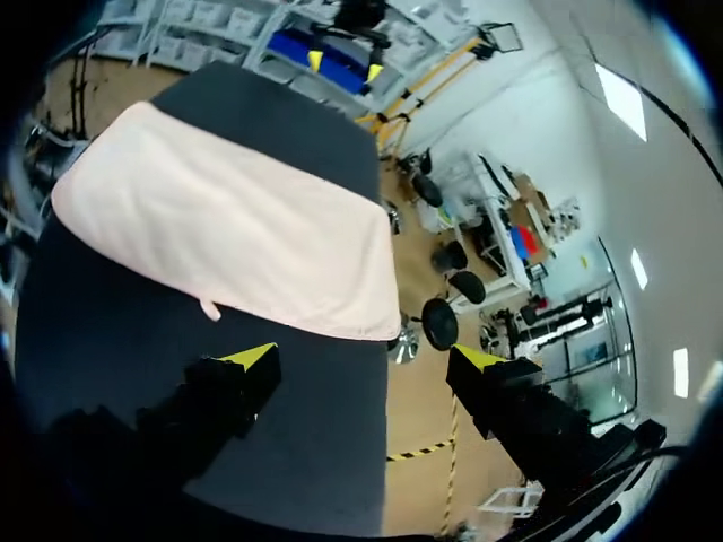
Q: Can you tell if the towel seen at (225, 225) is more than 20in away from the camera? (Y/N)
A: N
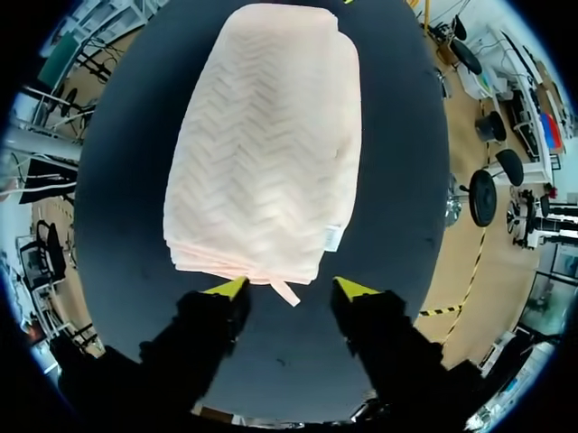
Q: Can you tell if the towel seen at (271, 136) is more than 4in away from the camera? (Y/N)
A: Y
